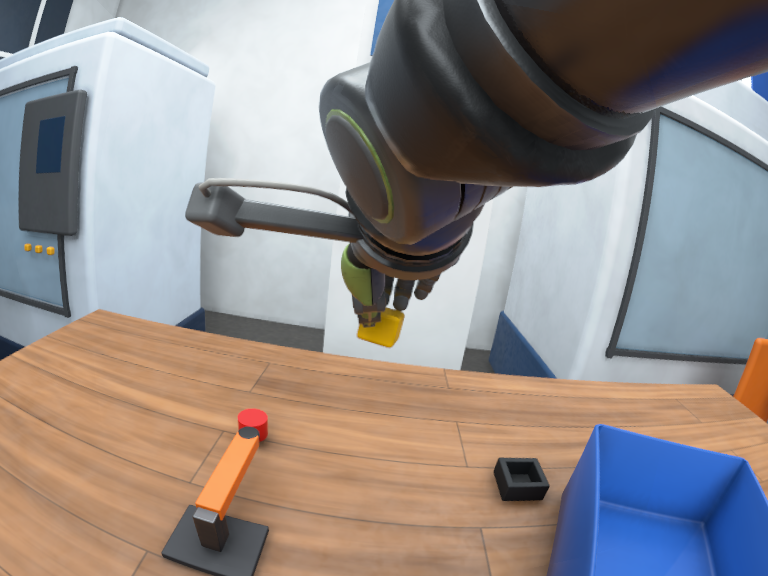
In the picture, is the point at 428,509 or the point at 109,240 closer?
the point at 428,509

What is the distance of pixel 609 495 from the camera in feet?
1.334

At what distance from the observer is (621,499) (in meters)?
0.398

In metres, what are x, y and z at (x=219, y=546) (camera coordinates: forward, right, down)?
(0.289, -0.166, 0.261)

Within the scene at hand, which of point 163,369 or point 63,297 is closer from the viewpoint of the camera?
point 163,369

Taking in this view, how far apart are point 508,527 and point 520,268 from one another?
230.0 centimetres

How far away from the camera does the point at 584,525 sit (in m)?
0.270

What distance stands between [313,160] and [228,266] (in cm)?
115.5

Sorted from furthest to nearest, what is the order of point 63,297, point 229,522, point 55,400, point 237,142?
point 237,142 → point 63,297 → point 55,400 → point 229,522

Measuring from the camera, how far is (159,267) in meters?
1.846

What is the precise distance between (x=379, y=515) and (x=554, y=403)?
1.564ft

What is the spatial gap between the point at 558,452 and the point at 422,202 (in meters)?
0.604

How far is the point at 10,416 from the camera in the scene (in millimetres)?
358

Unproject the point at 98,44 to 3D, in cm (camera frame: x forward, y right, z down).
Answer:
(100.8, -120.5, -102.7)

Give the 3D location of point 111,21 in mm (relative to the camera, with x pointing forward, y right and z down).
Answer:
(1045, -1215, -1188)

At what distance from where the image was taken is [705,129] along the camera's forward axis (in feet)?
3.925

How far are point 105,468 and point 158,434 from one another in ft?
0.346

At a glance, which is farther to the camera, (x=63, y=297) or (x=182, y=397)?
(x=63, y=297)

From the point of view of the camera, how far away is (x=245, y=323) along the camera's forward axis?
2.998 meters

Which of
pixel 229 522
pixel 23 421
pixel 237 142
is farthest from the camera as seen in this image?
pixel 237 142

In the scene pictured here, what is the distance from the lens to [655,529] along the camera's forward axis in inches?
13.60

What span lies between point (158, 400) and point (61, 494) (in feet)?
0.832

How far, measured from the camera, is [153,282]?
180.2 cm
